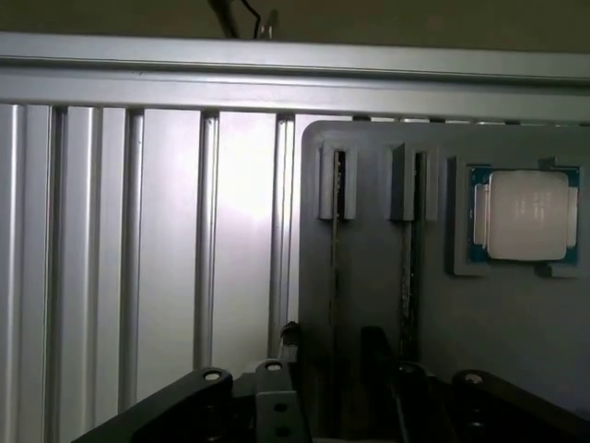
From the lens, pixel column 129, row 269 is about 19 centimetres away.
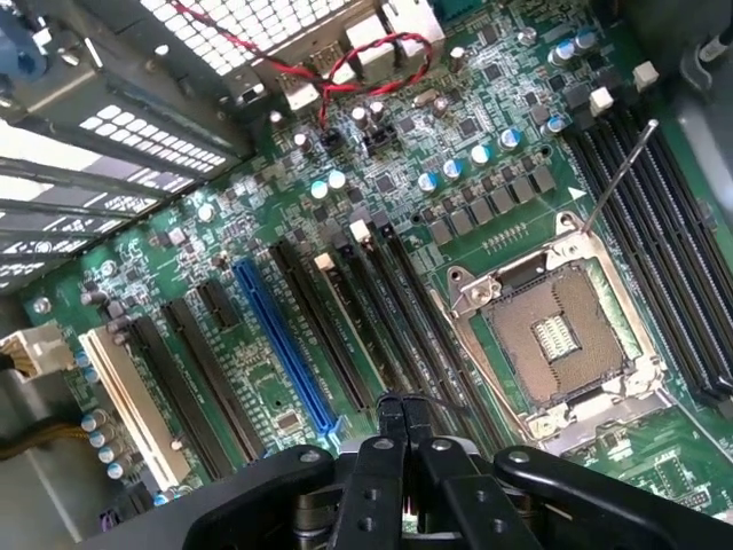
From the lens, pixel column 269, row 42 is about 17 centimetres away.
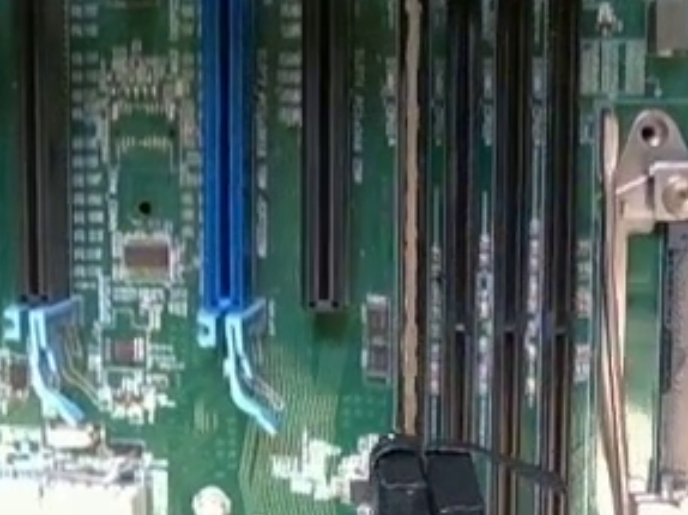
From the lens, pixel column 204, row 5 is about 19 centimetres away.
